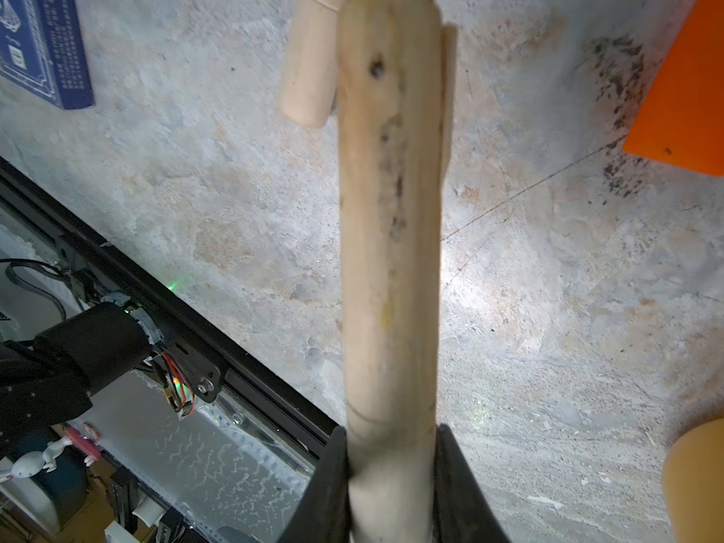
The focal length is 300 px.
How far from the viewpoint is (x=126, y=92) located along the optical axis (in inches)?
8.36

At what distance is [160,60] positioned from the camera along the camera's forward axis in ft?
0.622

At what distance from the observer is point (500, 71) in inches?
4.67

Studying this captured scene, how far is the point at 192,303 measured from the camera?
0.288 m

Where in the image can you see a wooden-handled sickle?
(389, 235)

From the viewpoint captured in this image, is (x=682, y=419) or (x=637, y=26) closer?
(x=637, y=26)

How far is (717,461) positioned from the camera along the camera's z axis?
0.115 metres

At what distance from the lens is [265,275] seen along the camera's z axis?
0.231 metres

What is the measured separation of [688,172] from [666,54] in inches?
1.62

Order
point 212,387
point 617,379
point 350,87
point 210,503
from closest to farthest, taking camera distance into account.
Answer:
point 350,87 → point 617,379 → point 212,387 → point 210,503

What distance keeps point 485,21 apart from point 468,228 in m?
0.080

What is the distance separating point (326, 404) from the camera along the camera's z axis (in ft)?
0.879

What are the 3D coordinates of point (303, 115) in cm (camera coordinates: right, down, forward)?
(-2.6, -6.7, 14.1)

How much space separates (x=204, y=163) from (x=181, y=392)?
0.764 feet

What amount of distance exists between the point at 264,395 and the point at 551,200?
0.286 metres

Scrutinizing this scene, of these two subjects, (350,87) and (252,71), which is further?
(252,71)

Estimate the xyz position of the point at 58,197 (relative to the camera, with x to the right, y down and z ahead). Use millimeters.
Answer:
(-276, -63, 304)

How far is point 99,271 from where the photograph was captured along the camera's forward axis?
308 millimetres
